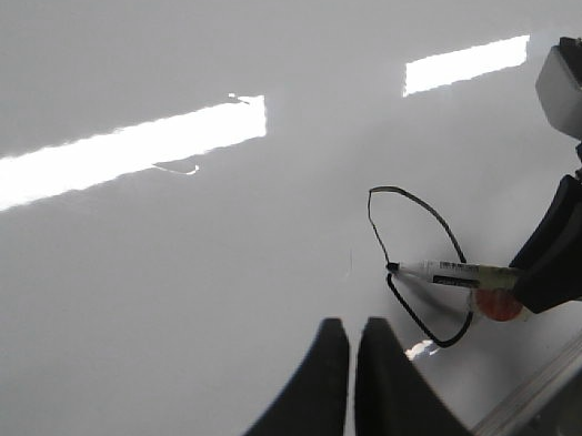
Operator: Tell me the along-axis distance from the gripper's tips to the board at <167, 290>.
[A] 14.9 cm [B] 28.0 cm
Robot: A
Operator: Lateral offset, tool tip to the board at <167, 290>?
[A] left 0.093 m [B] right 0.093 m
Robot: A
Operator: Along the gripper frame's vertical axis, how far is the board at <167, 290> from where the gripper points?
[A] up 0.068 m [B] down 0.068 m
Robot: B
